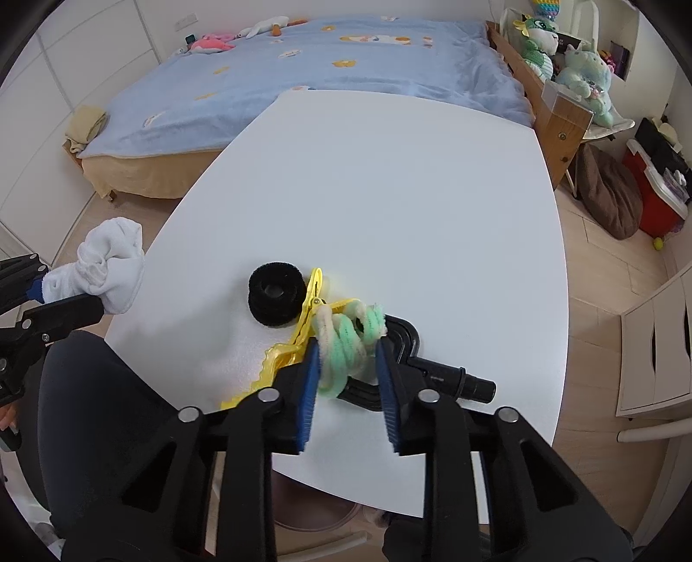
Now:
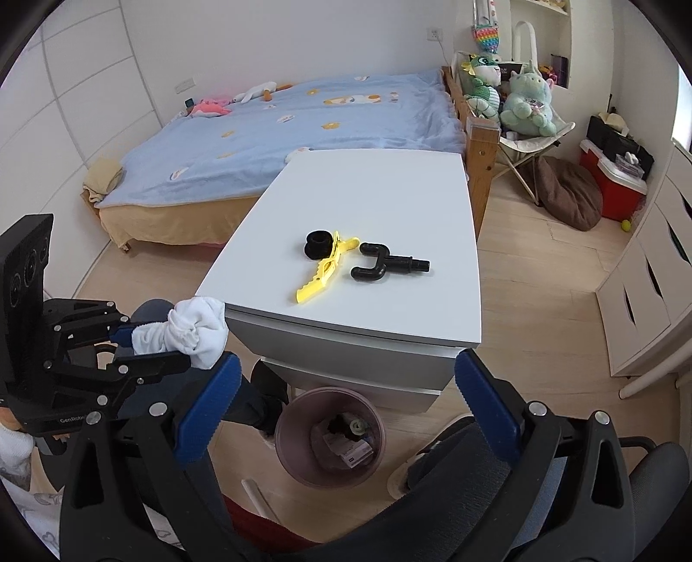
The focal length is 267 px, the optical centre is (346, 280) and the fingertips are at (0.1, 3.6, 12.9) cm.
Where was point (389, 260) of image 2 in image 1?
[417, 373]
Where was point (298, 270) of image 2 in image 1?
[234, 338]
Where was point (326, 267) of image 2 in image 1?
[282, 363]
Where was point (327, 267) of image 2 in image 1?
[283, 364]
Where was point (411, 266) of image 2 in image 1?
[461, 390]
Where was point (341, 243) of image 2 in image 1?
[322, 304]
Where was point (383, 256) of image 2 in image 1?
[405, 358]
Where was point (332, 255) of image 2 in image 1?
[298, 330]
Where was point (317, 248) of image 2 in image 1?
[270, 308]
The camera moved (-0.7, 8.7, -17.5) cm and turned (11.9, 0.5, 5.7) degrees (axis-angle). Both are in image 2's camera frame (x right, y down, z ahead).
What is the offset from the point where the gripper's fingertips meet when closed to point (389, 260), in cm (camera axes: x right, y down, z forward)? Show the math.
Same point in image 1: (417, 373)
Lens distortion: small
Corrected for the turn = (417, 373) rotated by (-11.9, -0.5, -5.7) degrees = (434, 432)
Disparity in y = 432 − 260 = 172 px
Pixels from centre = 432 − 280 = 152 px
Depth = (focal length × move down − pixels from centre × move ahead) ÷ disparity = (267 × 8.7 − 152 × (-17.5)) ÷ 172 = (2322.9 − (-2660)) ÷ 172 = 4982.9 ÷ 172 = 29.0 cm
Right of the camera = (x − centre x) × depth ÷ focal length = (389 − 346) × 29.0 ÷ 267 = 4.7 cm
Down from the camera = (y − centre y) × depth ÷ focal length = (260 − 280) × 29.0 ÷ 267 = -2.2 cm
Offset = (right, down, depth) − fingertips = (4.7, -2.2, 29.0) − (0.1, 3.6, 12.9) = (4.6, -5.8, 16.1) cm
Between the fingers? no
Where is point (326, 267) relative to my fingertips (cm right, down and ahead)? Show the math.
Same point in image 1: (282, 363)
Lens distortion: small
Corrected for the turn = (282, 363) rotated by (-11.9, -0.5, -5.7) degrees = (286, 436)
Disparity in y = 436 − 267 = 169 px
Pixels from centre = 436 − 280 = 156 px
Depth = (focal length × move down − pixels from centre × move ahead) ÷ disparity = (267 × 8.7 − 156 × (-17.5)) ÷ 169 = (2322.9 − (-2730)) ÷ 169 = 5052.9 ÷ 169 = 29.9 cm
Right of the camera = (x − centre x) × depth ÷ focal length = (326 − 346) × 29.9 ÷ 267 = -2.2 cm
Down from the camera = (y − centre y) × depth ÷ focal length = (267 − 280) × 29.9 ÷ 267 = -1.5 cm
Offset = (right, down, depth) − fingertips = (-2.2, -1.5, 29.9) − (0.1, 3.6, 12.9) = (-2.3, -5.1, 17.0) cm
Between the fingers? no
